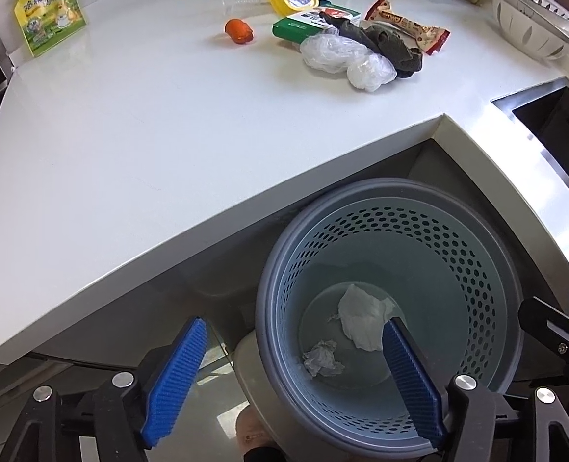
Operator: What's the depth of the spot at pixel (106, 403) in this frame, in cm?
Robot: 6.1 cm.
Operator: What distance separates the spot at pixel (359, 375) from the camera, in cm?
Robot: 42.9 cm.
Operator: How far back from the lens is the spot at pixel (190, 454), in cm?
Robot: 72.7 cm.
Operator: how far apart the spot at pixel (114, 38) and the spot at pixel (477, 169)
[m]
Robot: 0.517 m.
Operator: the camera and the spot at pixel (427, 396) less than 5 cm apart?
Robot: No.
